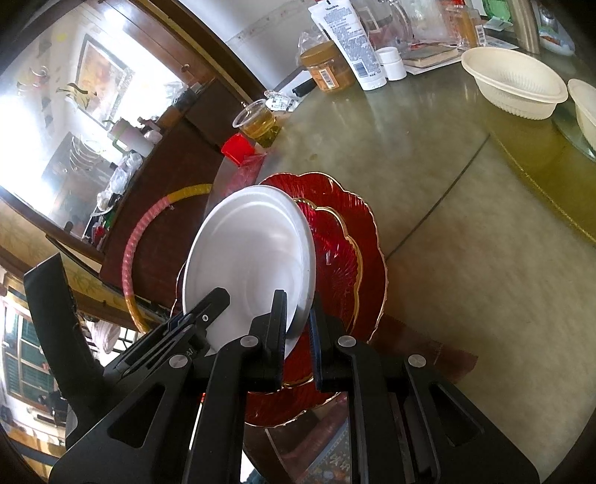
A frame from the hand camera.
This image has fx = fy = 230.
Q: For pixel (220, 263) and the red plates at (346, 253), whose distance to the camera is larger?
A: Of pixel (220, 263) and the red plates at (346, 253), the one with the larger depth is pixel (220, 263).
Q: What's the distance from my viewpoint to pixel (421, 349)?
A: From the viewpoint of this photo, pixel (421, 349) is 13 cm away.
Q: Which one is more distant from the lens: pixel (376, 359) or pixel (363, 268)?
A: Comparing how far pixel (376, 359) and pixel (363, 268) are from the camera, the farther is pixel (363, 268).
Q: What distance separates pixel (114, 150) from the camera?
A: The z-distance from the camera to pixel (114, 150) is 82 cm.
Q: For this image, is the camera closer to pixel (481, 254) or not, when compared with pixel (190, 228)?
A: Yes
